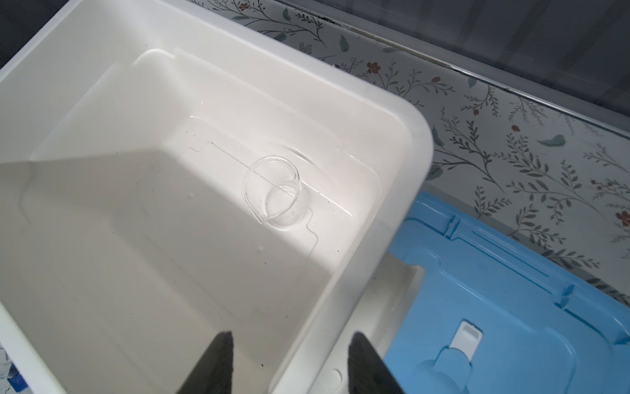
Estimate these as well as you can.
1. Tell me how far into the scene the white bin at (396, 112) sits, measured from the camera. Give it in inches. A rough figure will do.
7 inches
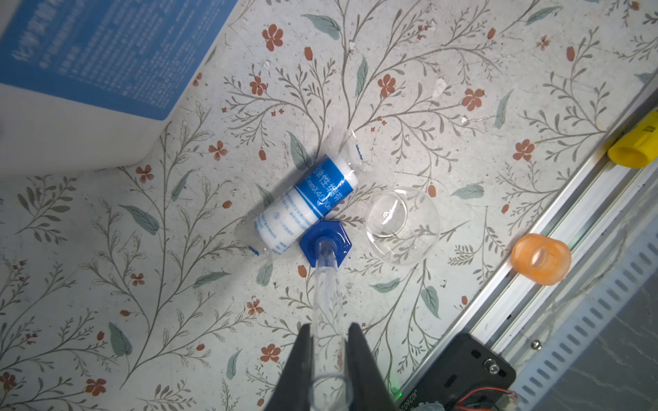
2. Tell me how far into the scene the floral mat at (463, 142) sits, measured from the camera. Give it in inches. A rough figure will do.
8 inches
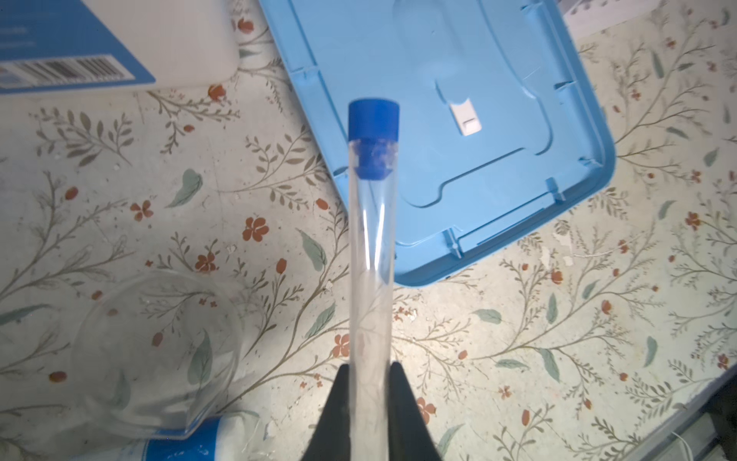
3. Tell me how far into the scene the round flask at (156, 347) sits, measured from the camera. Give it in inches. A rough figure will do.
6 inches
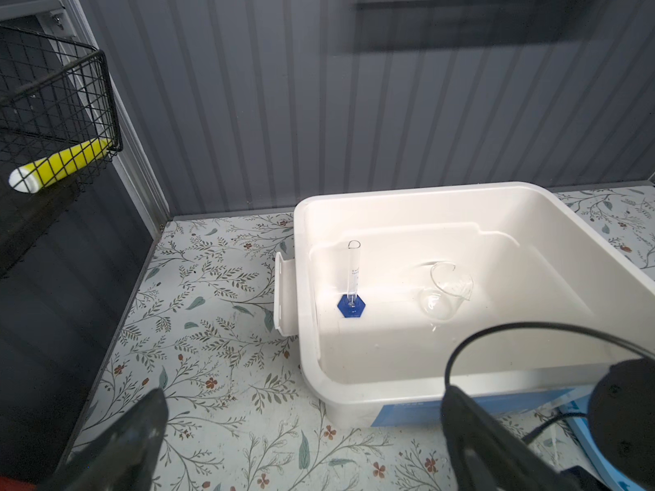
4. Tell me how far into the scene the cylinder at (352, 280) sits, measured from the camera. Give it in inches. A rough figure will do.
16 inches
